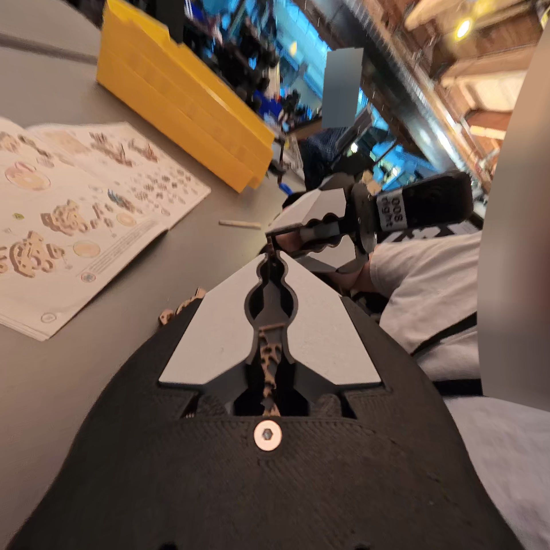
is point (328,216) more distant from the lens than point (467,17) No
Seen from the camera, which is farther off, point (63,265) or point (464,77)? Point (464,77)
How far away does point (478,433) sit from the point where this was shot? 21.4 centimetres
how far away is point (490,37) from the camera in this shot 338.4 centimetres
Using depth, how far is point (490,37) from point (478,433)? 566.8 centimetres
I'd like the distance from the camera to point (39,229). 15.3 centimetres
